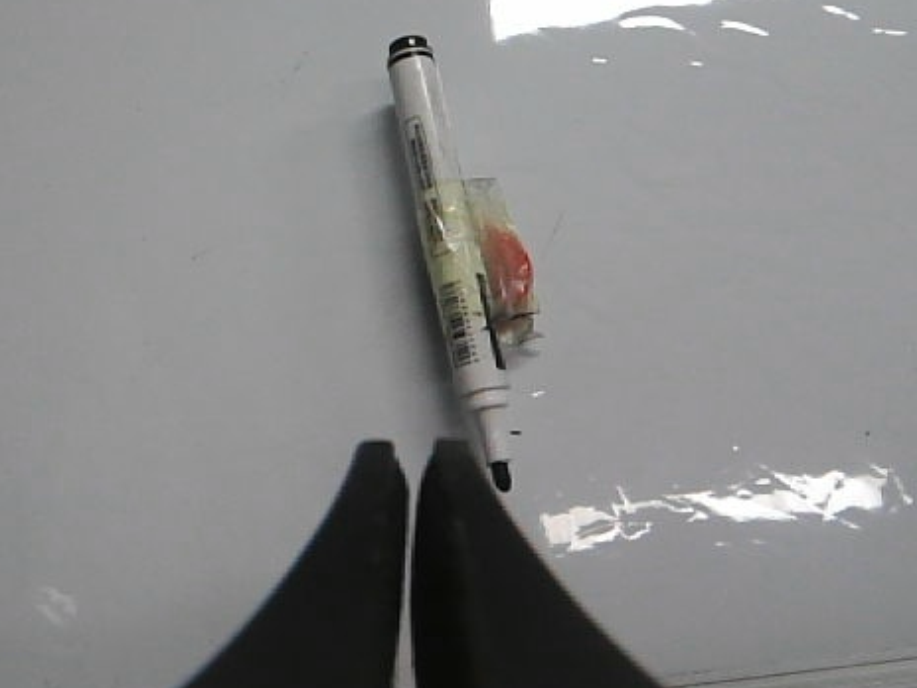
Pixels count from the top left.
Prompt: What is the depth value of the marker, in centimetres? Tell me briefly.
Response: Close to 27.5 centimetres.

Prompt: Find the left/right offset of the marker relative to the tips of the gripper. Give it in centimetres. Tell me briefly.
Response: About 1.2 centimetres right.

